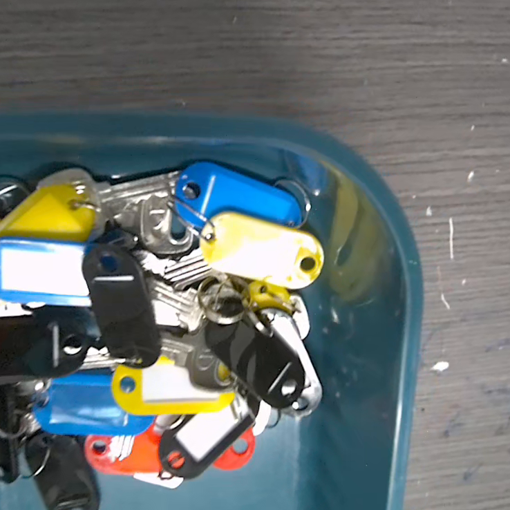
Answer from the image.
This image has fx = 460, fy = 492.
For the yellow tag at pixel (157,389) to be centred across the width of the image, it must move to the right.
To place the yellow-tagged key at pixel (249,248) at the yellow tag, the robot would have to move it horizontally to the left in the image.
